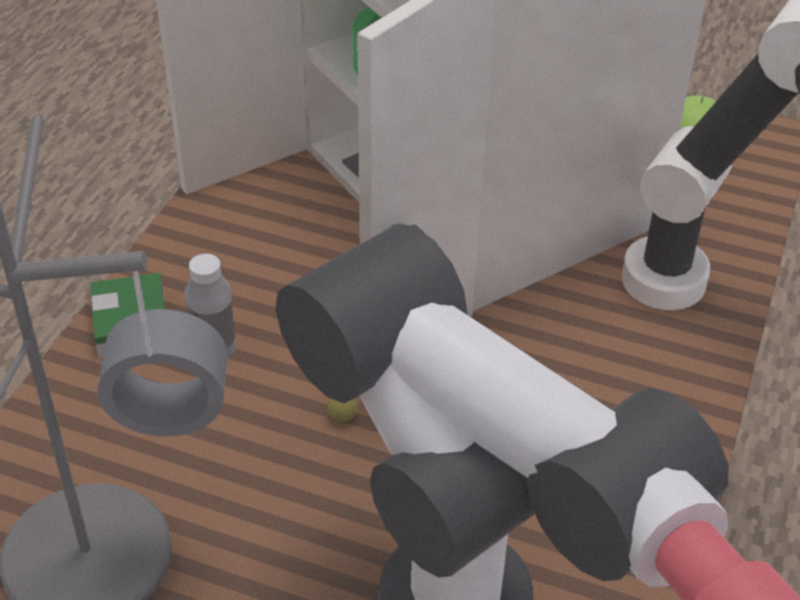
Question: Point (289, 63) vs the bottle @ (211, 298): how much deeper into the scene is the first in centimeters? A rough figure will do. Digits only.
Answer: 22

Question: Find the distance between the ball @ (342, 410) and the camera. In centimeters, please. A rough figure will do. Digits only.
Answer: 126

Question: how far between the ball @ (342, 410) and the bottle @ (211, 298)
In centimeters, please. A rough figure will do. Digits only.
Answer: 17

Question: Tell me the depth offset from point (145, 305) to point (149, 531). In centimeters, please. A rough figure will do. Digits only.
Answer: -19

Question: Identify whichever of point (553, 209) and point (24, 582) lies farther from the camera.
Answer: point (553, 209)

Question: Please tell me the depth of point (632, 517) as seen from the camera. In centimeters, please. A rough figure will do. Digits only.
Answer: 90

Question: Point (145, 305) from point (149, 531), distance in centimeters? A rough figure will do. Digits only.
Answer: 28

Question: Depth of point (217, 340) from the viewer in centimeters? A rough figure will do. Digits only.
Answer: 103

